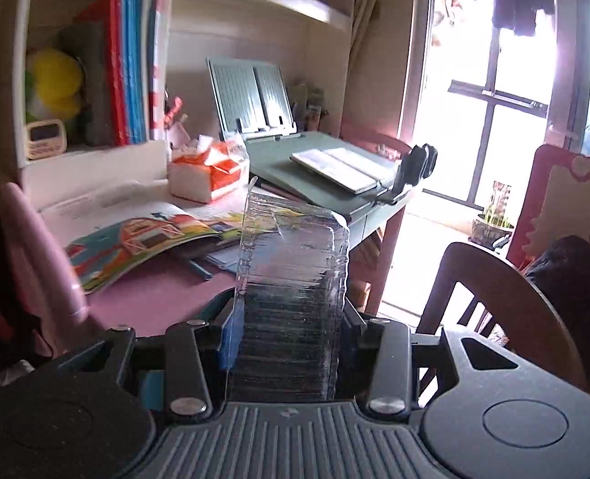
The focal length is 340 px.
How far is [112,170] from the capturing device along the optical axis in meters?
0.555

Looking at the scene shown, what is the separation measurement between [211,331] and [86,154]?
558 millimetres

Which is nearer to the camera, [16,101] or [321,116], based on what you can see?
[16,101]

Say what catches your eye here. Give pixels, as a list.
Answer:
- clear ribbed plastic tray (291, 285)

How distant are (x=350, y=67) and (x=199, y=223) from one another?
41.87 inches

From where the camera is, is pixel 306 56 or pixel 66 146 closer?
pixel 66 146

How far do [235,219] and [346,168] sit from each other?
362 millimetres

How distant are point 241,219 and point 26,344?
585mm

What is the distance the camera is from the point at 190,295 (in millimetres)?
357

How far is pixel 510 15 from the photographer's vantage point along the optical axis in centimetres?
119.3

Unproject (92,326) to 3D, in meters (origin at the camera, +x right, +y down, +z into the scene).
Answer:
(-0.210, 0.094, 0.302)

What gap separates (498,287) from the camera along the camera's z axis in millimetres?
439

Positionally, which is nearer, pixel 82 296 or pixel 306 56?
pixel 82 296

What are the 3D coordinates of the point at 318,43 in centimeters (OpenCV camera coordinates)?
(9.5, -75.9, 116.6)

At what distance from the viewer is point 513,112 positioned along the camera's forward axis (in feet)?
7.175

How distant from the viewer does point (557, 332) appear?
0.300 meters

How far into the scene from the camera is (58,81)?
0.442 metres

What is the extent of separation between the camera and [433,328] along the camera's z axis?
1.932 ft
